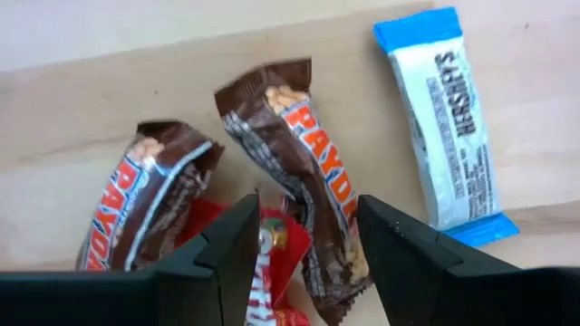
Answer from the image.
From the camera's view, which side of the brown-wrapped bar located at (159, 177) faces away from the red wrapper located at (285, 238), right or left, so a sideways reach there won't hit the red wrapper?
left
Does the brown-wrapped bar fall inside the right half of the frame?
no
